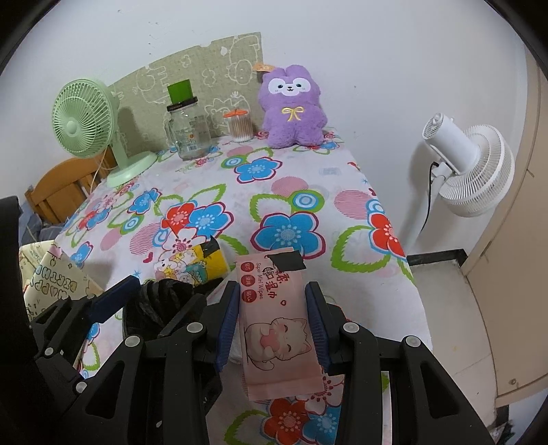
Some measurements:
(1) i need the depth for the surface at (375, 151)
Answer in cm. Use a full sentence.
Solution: The surface at (375, 151) has a depth from the camera of 54.5 cm.
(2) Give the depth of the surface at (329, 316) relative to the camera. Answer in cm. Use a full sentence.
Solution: The distance between the lens and the surface at (329, 316) is 8.6 cm.
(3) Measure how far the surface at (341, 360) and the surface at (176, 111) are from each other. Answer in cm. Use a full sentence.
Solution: Measured in 3D, the distance from the surface at (341, 360) to the surface at (176, 111) is 48.6 cm.
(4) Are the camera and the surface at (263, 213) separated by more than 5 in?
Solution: Yes
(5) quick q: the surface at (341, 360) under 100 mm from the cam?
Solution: Yes
